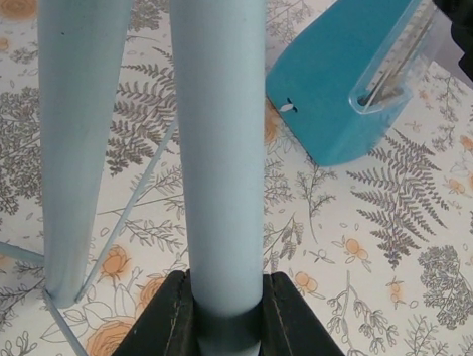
Would the blue metronome be left of centre in a horizontally flipped copy of this image? Answer in JSON.
Answer: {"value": "yes"}
If the gripper moves right in the camera's view, relative to the blue metronome is it heading away from it or toward it? Answer in JSON.
Answer: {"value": "toward it"}
